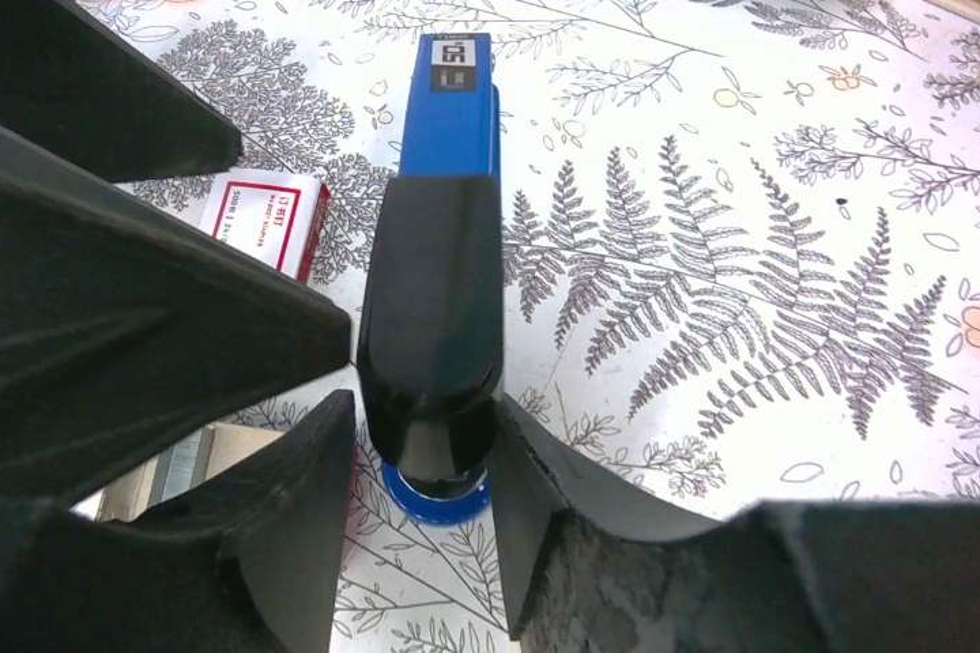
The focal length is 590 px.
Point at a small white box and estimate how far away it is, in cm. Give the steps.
Location: (266, 207)
Edges: (208, 196), (319, 233)
Size in the image = √((319 − 208)² + (233 − 196)²) = 117 px
True size ≈ 4.1 cm
Depth = focal length × true size ÷ size in the image = 590 × 4.1 ÷ 117 = 20.7 cm
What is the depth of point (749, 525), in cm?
3.4
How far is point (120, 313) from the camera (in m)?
0.078
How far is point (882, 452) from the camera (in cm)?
17.1
